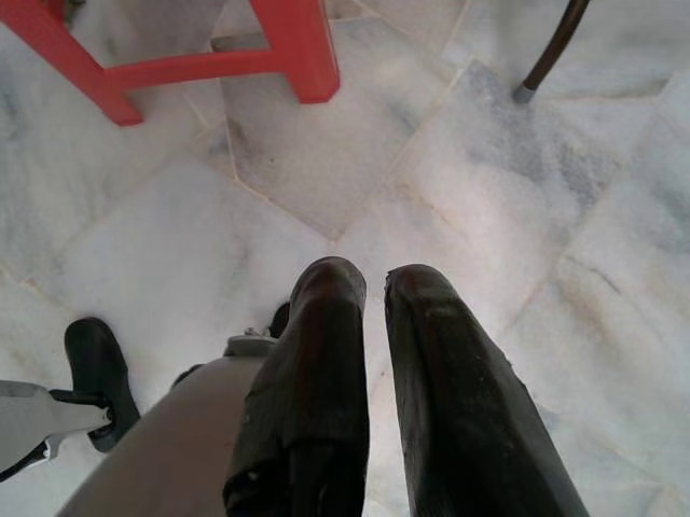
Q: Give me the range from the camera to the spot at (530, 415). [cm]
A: I'd estimate 6.0 centimeters.
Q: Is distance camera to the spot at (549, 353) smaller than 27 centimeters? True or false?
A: False.
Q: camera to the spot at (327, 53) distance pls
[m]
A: Depth: 0.524 meters.
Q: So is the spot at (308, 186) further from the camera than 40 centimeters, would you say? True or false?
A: True.
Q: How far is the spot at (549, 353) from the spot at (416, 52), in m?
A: It comes to 0.479 meters.
